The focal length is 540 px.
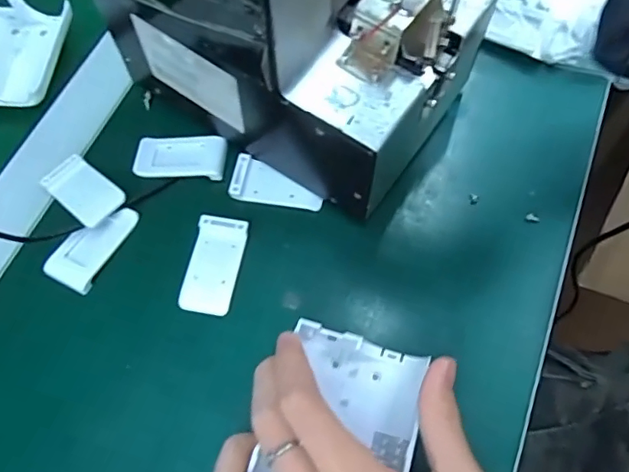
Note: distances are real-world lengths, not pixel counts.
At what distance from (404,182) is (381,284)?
0.066m

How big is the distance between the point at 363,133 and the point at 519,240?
128mm

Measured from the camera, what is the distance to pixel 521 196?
321 mm

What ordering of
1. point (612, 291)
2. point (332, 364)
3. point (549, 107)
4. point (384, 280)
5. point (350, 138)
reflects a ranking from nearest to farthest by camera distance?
1. point (350, 138)
2. point (332, 364)
3. point (384, 280)
4. point (549, 107)
5. point (612, 291)

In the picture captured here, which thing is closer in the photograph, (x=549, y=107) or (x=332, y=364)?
(x=332, y=364)

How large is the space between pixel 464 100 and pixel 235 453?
9.99 inches

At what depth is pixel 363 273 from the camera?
0.311 m

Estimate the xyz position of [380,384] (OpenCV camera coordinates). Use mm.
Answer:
(33, 75, 270)

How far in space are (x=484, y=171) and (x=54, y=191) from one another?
0.262 m

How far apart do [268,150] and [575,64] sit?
8.33 inches

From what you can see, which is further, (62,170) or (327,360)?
(62,170)

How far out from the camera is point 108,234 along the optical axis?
31.4 centimetres

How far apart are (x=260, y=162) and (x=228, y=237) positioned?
2.04 inches

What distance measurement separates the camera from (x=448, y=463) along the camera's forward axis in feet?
0.741

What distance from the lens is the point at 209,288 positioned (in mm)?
297

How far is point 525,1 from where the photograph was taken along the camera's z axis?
0.361 meters

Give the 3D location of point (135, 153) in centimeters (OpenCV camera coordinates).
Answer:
(-11.4, -5.2, 33.9)

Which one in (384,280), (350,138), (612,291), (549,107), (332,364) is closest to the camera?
(350,138)

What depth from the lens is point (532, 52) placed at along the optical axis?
1.151ft

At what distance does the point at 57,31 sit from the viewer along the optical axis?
0.378m

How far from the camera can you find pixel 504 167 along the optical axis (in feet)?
1.078

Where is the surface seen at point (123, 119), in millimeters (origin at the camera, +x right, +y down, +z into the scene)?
(-125, -76, 349)

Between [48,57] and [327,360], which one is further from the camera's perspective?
[48,57]
